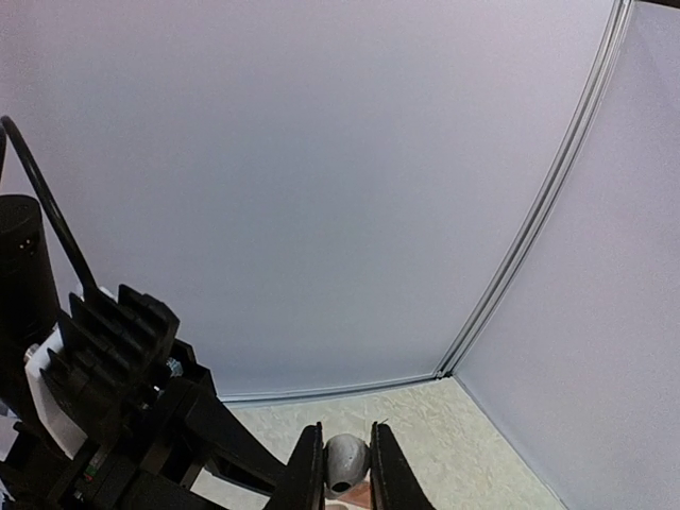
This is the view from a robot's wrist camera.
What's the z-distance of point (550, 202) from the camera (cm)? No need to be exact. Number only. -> 64
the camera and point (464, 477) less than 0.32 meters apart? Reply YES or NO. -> NO
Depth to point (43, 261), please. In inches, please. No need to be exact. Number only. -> 5
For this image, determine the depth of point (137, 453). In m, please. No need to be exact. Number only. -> 0.10
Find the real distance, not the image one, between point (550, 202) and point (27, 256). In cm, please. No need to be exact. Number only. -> 77
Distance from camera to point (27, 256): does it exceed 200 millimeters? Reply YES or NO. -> NO
